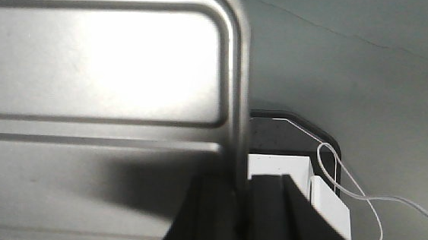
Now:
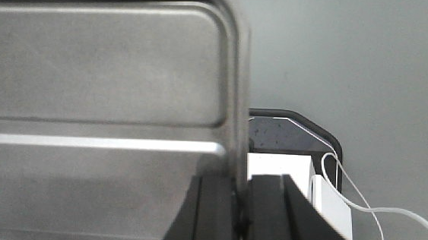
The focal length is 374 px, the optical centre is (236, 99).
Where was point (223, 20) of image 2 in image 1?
moved
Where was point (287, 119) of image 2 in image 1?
[286, 120]
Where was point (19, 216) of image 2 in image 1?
[19, 222]
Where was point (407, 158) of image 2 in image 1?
[405, 159]
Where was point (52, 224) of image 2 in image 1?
[53, 230]
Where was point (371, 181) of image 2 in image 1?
[370, 182]
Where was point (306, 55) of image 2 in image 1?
[305, 56]
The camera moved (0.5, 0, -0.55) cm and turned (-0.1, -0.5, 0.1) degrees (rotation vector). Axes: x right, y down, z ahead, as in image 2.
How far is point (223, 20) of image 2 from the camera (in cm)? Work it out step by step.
Match in image 1: it moved, so can't triangulate
Depth ≈ 12.0 cm
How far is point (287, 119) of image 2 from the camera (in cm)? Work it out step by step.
Match in image 1: (286, 120)
Lens distortion: small
Without the rotation = (286, 120) rotated by (0.1, 0.5, -0.1) degrees = (289, 119)
Shift in x = 289 − 287 = 2 px, too small to triangulate
Depth ≈ 110.1 cm
